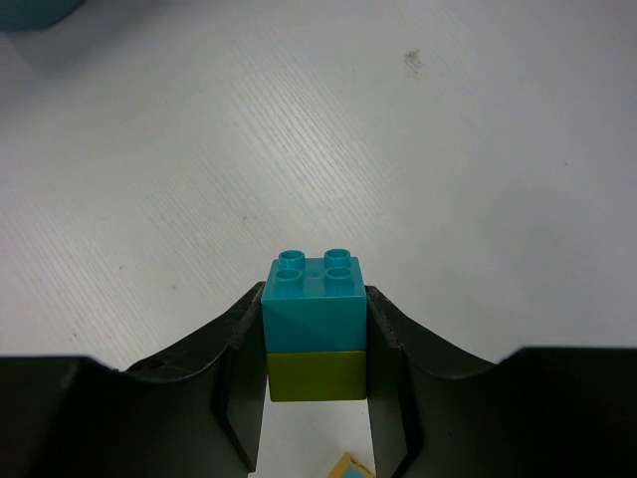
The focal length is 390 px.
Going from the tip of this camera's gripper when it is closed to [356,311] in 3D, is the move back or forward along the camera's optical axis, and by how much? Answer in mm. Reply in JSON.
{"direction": "back", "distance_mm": 33}

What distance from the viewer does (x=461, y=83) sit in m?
0.30

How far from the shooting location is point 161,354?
8.4 centimetres

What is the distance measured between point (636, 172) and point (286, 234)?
270mm

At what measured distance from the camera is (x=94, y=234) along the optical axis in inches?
10.74

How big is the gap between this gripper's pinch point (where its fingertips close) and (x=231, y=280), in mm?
137

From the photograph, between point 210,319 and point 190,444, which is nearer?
point 190,444

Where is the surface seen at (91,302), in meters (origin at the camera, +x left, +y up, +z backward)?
(0.154, -0.045, -0.267)

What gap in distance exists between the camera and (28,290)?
26.6cm

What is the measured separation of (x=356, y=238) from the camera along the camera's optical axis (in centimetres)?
28.0

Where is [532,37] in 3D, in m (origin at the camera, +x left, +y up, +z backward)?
(-0.172, 0.158, -0.307)

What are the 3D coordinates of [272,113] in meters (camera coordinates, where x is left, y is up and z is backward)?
(0.032, 0.092, -0.290)

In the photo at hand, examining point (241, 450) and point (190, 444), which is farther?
point (241, 450)

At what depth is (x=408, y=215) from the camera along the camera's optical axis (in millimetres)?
284

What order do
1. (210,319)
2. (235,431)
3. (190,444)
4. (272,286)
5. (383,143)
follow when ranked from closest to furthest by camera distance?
(190,444)
(235,431)
(272,286)
(210,319)
(383,143)

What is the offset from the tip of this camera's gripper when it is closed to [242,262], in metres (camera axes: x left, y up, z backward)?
(0.051, 0.003, -0.126)

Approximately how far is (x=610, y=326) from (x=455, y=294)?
0.12 metres

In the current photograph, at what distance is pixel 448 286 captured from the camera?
10.95 inches

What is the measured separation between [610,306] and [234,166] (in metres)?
0.29

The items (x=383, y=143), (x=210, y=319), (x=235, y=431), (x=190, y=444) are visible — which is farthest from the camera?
(x=383, y=143)

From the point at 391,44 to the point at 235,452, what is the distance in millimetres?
302

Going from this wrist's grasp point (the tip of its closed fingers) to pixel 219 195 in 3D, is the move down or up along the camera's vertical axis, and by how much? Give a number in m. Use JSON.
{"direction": "up", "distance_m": 0.050}

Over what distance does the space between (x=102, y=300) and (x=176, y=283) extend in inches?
2.05

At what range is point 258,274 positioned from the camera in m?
0.27

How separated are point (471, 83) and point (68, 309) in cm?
33.6

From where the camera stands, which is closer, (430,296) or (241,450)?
(241,450)

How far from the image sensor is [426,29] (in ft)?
1.00
